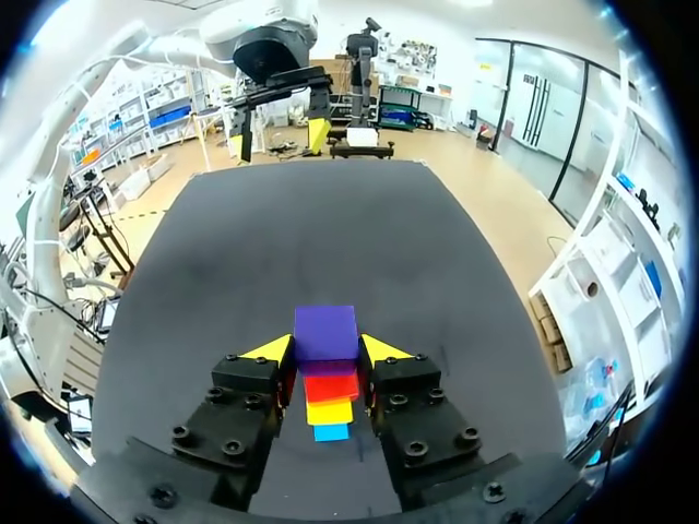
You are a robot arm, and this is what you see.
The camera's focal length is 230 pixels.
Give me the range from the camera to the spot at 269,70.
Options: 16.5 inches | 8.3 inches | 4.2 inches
8.3 inches
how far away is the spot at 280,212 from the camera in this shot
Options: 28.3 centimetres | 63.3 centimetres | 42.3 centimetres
42.3 centimetres
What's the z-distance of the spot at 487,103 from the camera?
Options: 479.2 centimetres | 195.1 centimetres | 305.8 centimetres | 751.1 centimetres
305.8 centimetres
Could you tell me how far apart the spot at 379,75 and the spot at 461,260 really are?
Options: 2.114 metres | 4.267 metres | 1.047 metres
4.267 metres
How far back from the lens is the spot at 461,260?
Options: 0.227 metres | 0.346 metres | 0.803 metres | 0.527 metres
0.346 metres
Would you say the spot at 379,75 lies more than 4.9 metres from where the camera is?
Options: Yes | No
No
